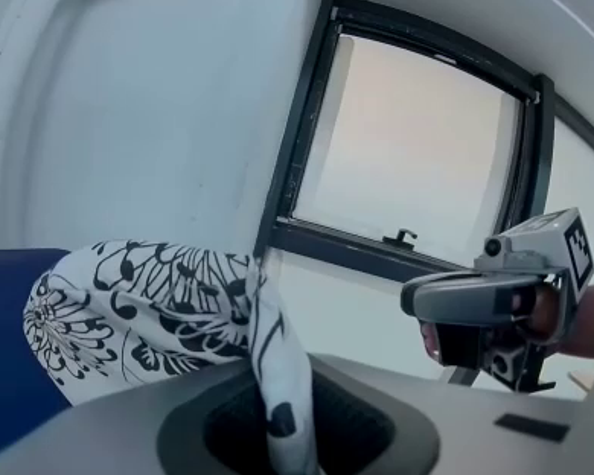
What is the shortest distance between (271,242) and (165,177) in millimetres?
394

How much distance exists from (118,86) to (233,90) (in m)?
0.340

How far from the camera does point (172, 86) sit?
1.378 ft

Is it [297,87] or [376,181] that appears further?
[376,181]

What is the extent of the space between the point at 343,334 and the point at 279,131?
74.4 cm

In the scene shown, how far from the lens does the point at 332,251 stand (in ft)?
2.464

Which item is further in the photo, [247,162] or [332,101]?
[332,101]

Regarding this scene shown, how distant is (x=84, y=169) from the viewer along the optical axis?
464 mm

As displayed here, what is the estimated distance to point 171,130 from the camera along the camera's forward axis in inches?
17.04

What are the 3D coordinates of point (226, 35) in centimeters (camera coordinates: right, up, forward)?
(-15.1, 44.6, 39.6)

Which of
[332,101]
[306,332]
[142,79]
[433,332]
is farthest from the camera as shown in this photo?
[306,332]

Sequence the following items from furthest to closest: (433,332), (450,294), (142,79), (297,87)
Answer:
(297,87), (142,79), (433,332), (450,294)

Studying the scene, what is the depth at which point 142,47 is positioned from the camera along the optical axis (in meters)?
0.412

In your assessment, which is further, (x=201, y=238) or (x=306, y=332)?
(x=306, y=332)

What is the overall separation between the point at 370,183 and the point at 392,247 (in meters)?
0.234

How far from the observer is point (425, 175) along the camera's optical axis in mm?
752

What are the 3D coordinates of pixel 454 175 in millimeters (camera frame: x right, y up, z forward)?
(579, 226, 743)

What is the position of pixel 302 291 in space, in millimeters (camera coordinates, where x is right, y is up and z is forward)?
(20, -199, 830)

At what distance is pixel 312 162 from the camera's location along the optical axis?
77.1 centimetres

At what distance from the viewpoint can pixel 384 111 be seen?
28.63 inches

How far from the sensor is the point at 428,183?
29.72 inches

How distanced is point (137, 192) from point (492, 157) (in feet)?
3.842

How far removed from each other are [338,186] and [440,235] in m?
0.422
